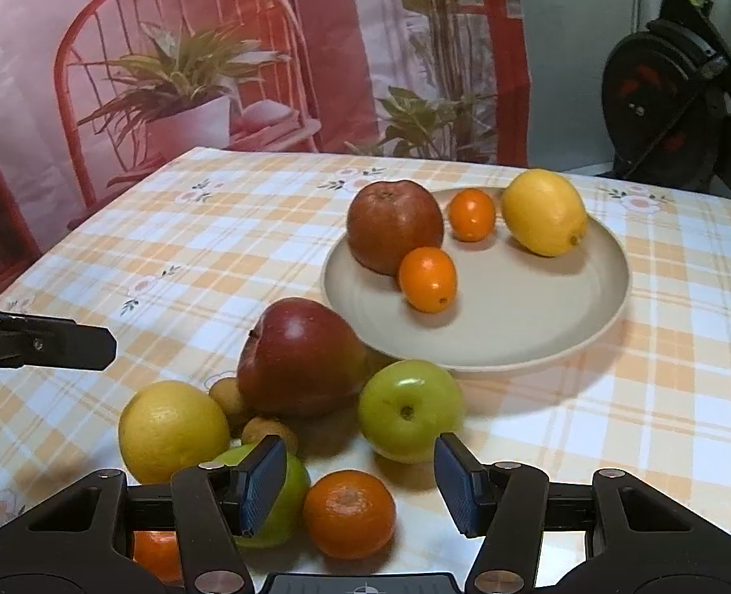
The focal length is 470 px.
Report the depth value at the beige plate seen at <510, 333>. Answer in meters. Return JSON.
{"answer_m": 0.27}
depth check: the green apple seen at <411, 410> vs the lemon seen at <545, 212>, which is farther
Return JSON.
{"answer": "lemon"}
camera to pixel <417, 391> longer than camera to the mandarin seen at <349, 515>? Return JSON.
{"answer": true}
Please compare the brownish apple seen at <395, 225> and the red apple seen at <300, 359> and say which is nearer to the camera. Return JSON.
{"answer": "red apple"}
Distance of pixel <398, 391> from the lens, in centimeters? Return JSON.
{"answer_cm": 20}
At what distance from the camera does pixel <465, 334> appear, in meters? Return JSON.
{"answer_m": 0.27}
